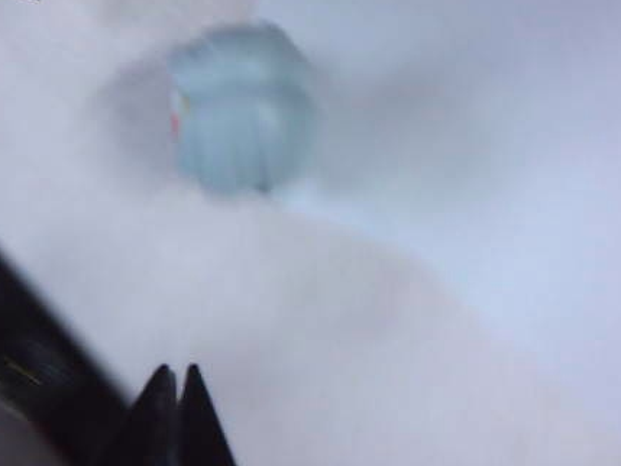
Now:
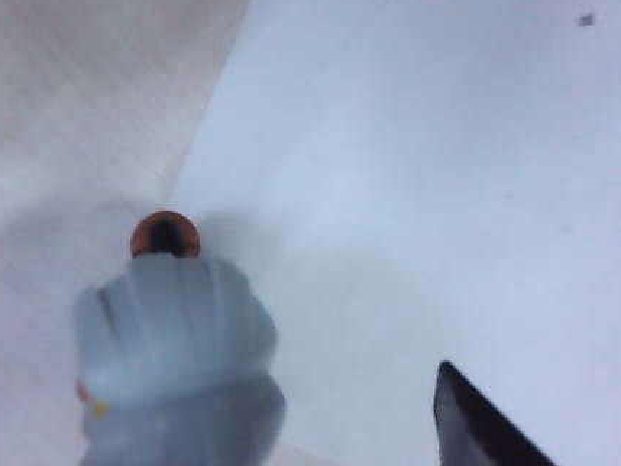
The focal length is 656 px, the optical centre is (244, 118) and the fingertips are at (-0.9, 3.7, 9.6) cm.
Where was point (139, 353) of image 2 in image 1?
[212, 66]
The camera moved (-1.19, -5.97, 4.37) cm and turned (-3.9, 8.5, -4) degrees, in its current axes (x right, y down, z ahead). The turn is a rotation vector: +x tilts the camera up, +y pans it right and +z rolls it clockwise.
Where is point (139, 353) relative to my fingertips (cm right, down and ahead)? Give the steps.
Match in image 1: (212, 66)
Lens distortion: small
Corrected for the turn = (212, 66) rotated by (3.9, -8.5, 4) degrees = (118, 14)
Disparity in y = 14 - 353 = -339 px
Pixels from centre = 14 - 118 = -104 px
Depth = (focal length * move down - pixels from centre * move ahead) / disparity = (656 * (-5.97) - (-104) * 4.37) / (-339) = (-3916.32 - (-454.48)) / (-339) = -3461.84 / (-339) = 10.2 cm
Right of the camera = (x - centre x) * depth / focal length = (139 - 244) * 10.2 / 656 = -1.6 cm
Down from the camera = (y - centre y) * depth / focal length = (353 - 118) * 10.2 / 656 = 3.7 cm
Offset = (right, down, depth) - fingertips = (-1.6, 3.7, 10.2) - (-0.9, 3.7, 9.6) = (-0.7, 0.0, 0.6) cm
Between the fingers? maybe
